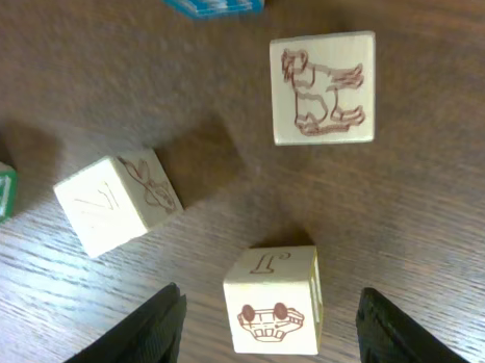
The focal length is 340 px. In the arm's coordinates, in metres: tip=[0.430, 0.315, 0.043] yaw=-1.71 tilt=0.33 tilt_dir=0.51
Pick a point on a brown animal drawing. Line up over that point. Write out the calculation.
Brown animal drawing: at (323, 88)
Where the gripper would land: (282, 269)
Error right in the image ≈ 0.013 m
Error up in the image ≈ 0.060 m
Image right, in the arm's axes = (cos(yaw), sin(yaw)) = (cos(-1.71), sin(-1.71)) = (-0.139, -0.990)
Image up, in the arm's axes = (-sin(yaw), cos(yaw)) = (0.990, -0.139)
Move = error right * image right + error up * image up = 0.013 * (-0.139, -0.990) + 0.060 * (0.990, -0.139) = (0.058, -0.021) m
Target = tip + move = (0.430, 0.315) + (0.058, -0.021) = (0.488, 0.294) m
Distance to move = sqrt(0.058^2 + (-0.021)^2) = 0.062 m
Lined up before moving (within 0.02 m)? 0.062 >= 0.02, so no
